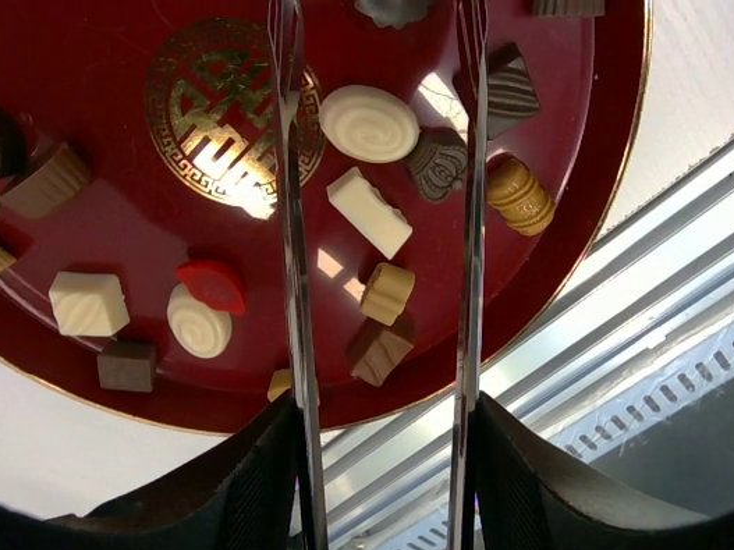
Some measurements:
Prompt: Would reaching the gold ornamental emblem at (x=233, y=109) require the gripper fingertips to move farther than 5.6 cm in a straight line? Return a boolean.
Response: True

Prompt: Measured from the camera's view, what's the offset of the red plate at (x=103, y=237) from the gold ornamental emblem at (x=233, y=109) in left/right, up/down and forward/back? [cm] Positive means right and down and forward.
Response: -6.5, +4.4, +2.7

